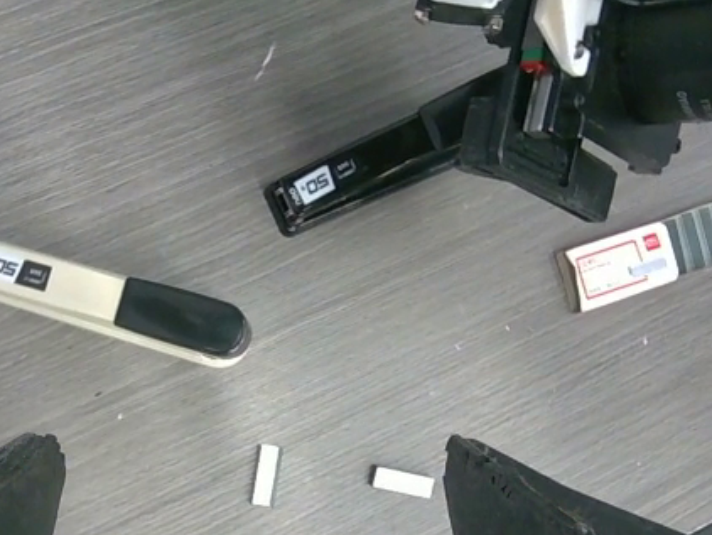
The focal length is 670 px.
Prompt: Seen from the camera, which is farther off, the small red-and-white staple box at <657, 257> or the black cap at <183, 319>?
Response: The small red-and-white staple box is farther.

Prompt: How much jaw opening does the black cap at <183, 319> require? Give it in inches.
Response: Probably around 1.0 in.

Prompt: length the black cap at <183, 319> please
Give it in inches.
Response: Looks like 2.6 in.

